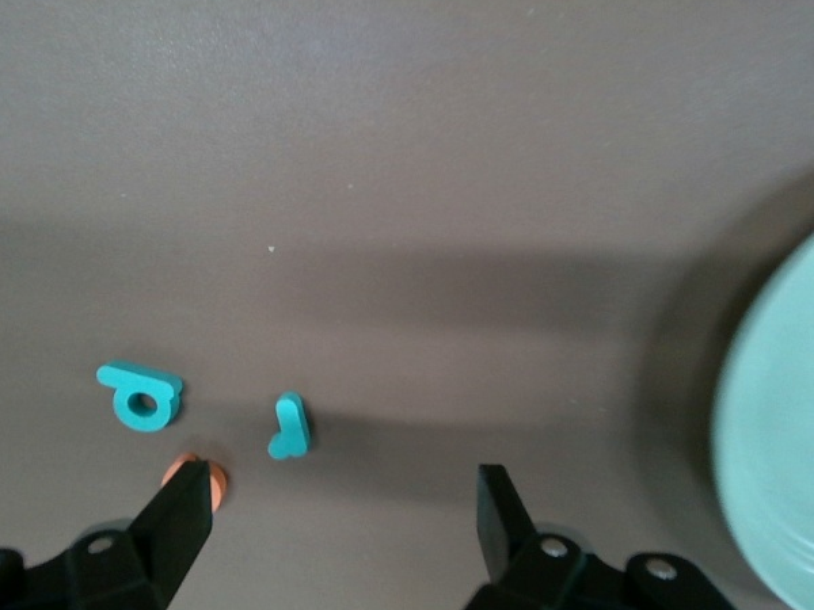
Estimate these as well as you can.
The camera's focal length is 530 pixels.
[INFO] gripper line-up move for the green plate at (x=764, y=407): Right 15.8 centimeters and up 1.1 centimeters.
[INFO] fingers to the green plate at (x=764, y=407) forward along the tool axis: 3.6 centimeters.
